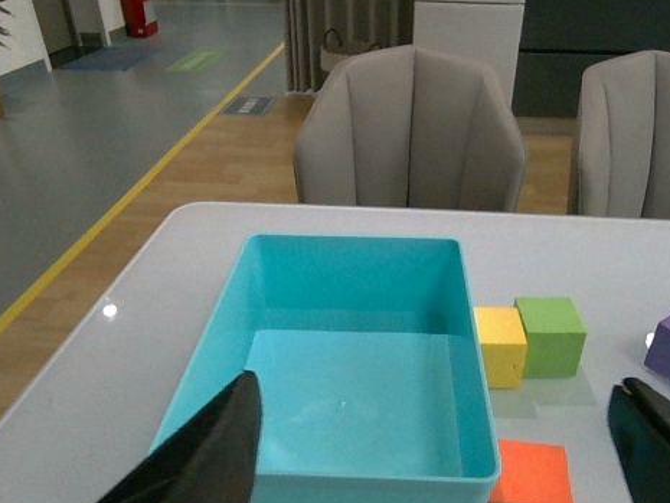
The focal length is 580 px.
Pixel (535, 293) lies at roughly 712 mm from the camera.
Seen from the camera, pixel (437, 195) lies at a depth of 1061 mm.
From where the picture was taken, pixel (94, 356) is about 645 mm away.
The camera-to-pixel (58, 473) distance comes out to 510 mm.
